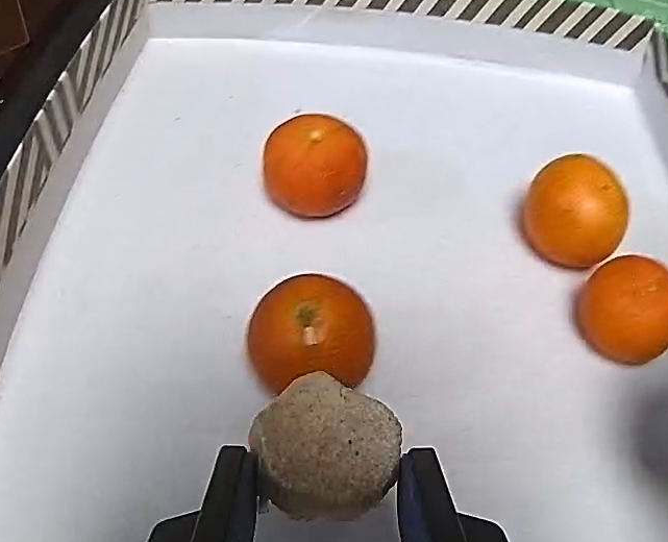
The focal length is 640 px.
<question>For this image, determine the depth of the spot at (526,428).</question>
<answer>The camera is 16.1 centimetres from the spot at (526,428).</answer>
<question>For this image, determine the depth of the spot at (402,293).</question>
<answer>The camera is 18.6 centimetres from the spot at (402,293).</answer>
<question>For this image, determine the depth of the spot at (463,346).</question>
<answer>The camera is 17.5 centimetres from the spot at (463,346).</answer>
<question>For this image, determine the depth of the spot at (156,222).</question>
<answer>The camera is 19.7 centimetres from the spot at (156,222).</answer>
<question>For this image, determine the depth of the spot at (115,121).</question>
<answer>The camera is 22.7 centimetres from the spot at (115,121).</answer>
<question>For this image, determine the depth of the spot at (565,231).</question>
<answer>The camera is 18.1 centimetres from the spot at (565,231).</answer>
